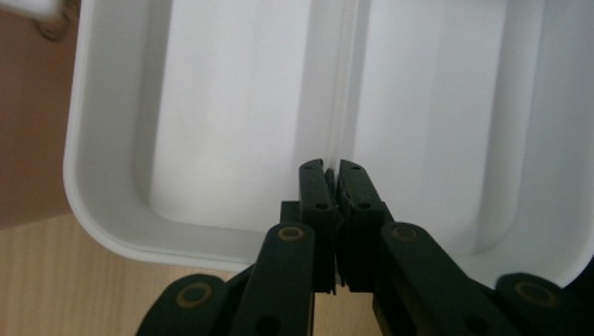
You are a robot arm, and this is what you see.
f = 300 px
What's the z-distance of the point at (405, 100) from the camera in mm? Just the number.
194
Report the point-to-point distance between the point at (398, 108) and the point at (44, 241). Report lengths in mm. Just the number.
244
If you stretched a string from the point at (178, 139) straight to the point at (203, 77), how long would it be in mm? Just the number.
43
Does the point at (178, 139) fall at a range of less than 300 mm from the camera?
Yes
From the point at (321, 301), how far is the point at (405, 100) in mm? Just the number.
139
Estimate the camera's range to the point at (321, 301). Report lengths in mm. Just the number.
190
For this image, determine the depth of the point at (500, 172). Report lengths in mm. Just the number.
187
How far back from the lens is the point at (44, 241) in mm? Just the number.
195
